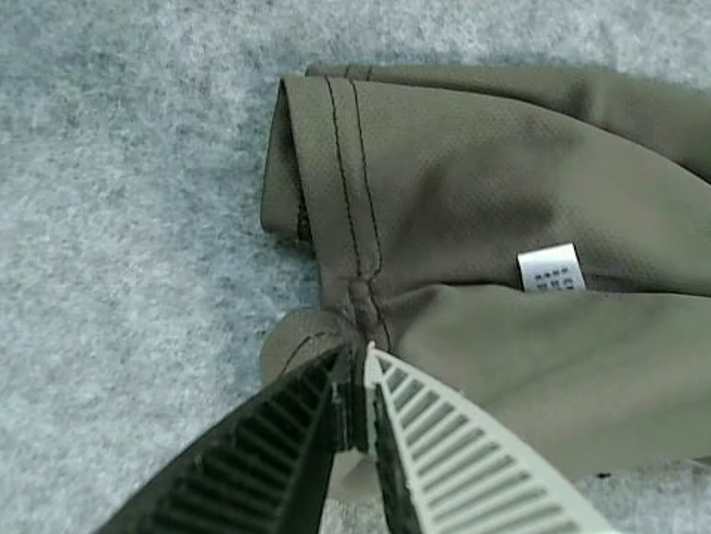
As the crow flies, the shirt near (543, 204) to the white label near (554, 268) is 0.020 metres.
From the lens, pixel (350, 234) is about 0.200 metres away.
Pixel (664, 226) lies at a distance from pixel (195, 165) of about 0.142 metres.
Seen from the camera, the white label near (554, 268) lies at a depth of 0.201 metres.
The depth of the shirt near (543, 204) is 0.196 metres.
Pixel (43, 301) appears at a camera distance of 0.209 metres.
